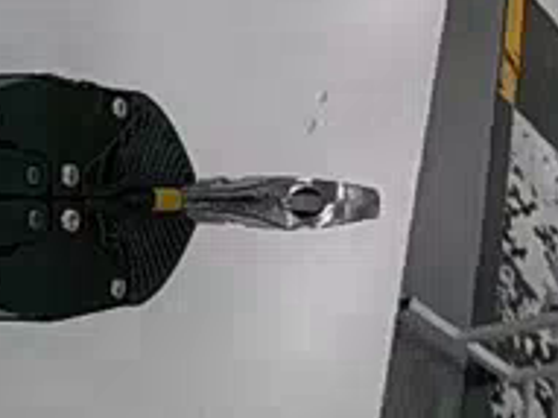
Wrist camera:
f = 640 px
Query: Could you estimate how far the point at (30, 387) is from the camera? I need it in cm. Format: JSON
Result: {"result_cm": 38}
Query: Could you estimate how far the point at (471, 162) is from the camera? I need it in cm. Format: JSON
Result: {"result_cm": 208}
Query: Could you estimate how far the point at (530, 287) is from the camera? I need it in cm. Format: JSON
Result: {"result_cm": 209}
Query: Could you estimate how far the point at (182, 334) is from the camera? I need it in cm. Format: JSON
Result: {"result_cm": 45}
Query: Could you estimate how far the point at (457, 144) is from the camera? I need it in cm. Format: JSON
Result: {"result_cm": 206}
Query: Could you estimate how far the point at (527, 173) is from the camera? I need it in cm. Format: JSON
Result: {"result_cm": 231}
Query: How far does the camera sit from the point at (167, 36)? I need it in cm. Format: JSON
Result: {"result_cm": 51}
